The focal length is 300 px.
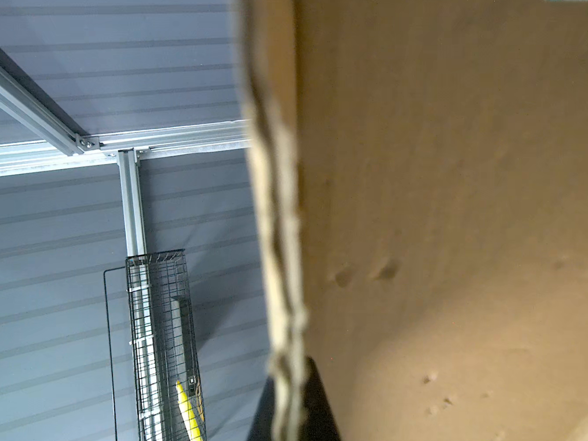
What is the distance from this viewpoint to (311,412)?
7.4 centimetres

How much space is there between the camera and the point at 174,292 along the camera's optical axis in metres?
0.61

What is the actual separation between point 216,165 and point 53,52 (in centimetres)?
33.6

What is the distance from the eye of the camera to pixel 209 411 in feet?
1.98

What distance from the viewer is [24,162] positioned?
57.7 centimetres

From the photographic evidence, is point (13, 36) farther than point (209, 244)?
No

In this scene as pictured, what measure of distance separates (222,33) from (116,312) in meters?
0.51

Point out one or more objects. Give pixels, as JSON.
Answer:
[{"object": "black wire basket", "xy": [161, 359]}]

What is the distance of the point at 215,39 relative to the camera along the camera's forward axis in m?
0.41

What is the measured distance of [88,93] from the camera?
18.33 inches

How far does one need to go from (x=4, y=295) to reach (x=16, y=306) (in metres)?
0.03

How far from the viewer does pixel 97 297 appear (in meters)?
0.59

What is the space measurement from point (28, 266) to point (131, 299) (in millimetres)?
202

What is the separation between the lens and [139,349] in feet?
1.87

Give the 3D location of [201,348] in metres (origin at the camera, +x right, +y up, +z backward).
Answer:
(-0.187, -0.240, -0.615)

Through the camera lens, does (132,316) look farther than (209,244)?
No

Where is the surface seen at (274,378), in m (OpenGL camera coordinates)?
(-0.005, -0.040, -0.083)
